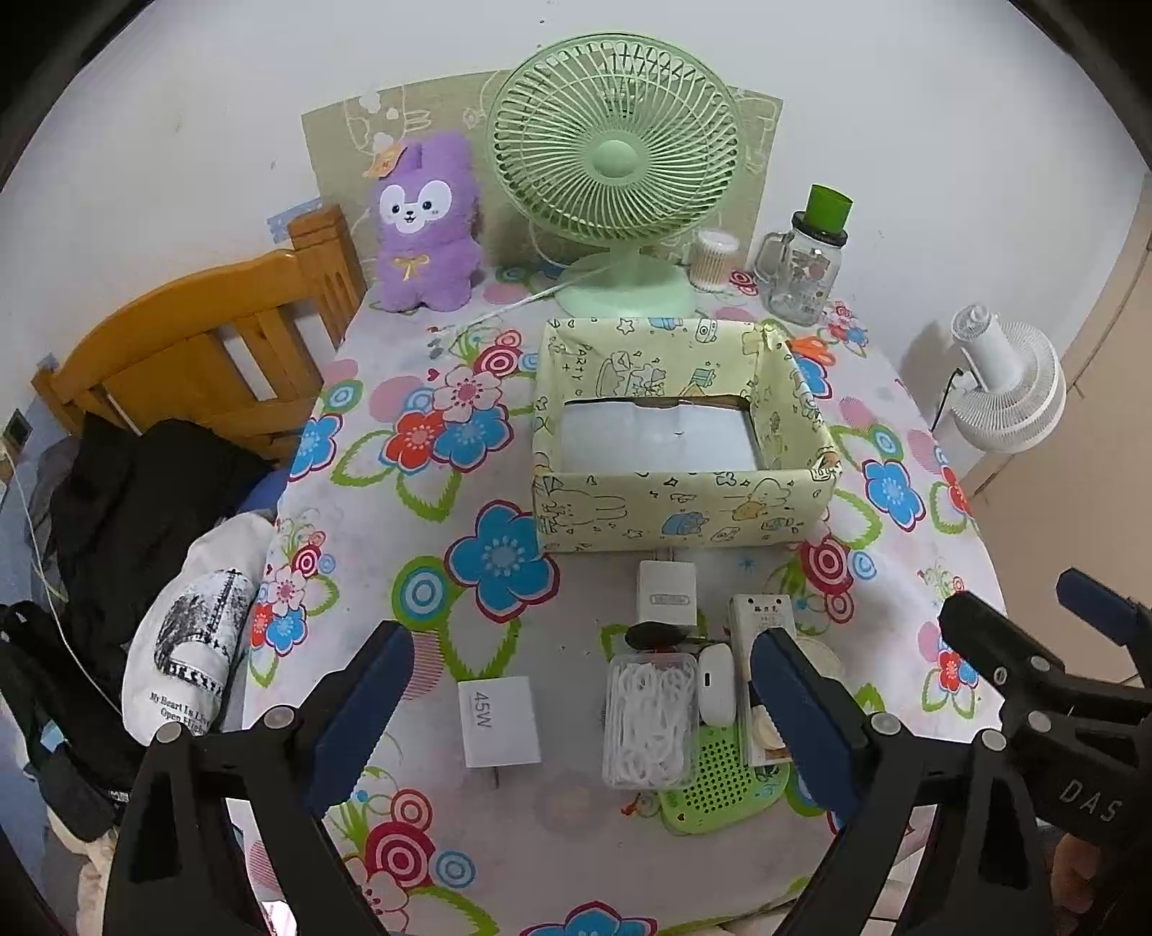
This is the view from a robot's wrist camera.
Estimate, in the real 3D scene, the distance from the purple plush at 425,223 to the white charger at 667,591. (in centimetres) 45.2 cm
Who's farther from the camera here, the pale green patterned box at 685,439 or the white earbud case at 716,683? the pale green patterned box
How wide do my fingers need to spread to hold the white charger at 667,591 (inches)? 1.6 in
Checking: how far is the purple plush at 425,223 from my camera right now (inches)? 15.8 in
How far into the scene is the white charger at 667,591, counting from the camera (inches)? 11.3 in
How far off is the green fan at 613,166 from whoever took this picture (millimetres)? 271 mm
